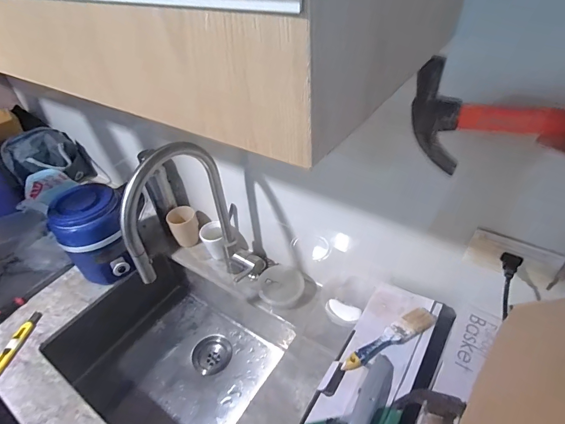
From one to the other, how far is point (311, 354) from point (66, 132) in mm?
1252

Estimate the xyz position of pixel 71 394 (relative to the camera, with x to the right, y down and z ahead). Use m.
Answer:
(-0.433, 0.375, 0.691)

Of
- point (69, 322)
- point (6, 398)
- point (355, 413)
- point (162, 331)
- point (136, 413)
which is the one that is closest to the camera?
point (355, 413)

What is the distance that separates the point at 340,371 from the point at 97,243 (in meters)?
0.644

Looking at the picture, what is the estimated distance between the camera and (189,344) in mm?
1008

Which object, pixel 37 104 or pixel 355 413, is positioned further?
pixel 37 104

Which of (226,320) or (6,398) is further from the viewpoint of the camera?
(226,320)

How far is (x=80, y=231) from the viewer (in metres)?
0.799

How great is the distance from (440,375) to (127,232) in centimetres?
56.7

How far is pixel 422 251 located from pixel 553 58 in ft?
1.239

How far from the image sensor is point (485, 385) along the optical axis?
39.3 centimetres

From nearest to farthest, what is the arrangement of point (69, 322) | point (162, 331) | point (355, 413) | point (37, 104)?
point (355, 413) → point (69, 322) → point (162, 331) → point (37, 104)

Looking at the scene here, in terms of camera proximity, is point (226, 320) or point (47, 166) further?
point (47, 166)

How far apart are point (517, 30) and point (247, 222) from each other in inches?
26.16

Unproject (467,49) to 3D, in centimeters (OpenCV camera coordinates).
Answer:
(31.4, -27.6, 56.7)

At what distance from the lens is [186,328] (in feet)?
3.472

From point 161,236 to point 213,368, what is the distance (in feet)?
1.429

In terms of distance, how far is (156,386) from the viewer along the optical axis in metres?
0.936

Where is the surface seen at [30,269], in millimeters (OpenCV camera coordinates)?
(-715, 164, 956)

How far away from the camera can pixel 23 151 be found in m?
1.165

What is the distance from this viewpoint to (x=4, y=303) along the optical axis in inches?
35.57

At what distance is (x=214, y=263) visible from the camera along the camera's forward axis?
3.024ft

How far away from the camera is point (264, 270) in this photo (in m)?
0.858
